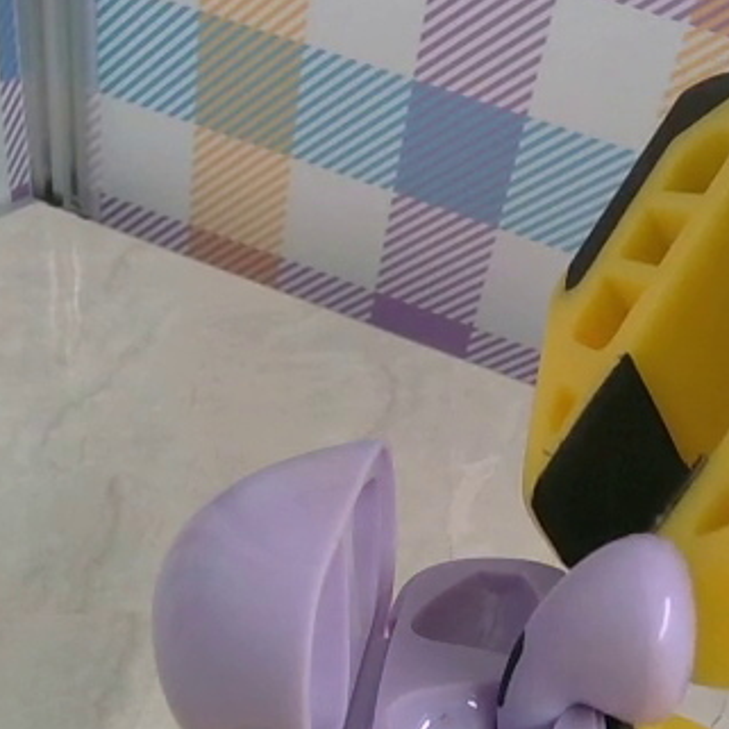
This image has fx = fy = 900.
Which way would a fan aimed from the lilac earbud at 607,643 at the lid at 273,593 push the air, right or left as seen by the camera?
left

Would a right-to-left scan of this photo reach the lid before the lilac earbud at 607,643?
no

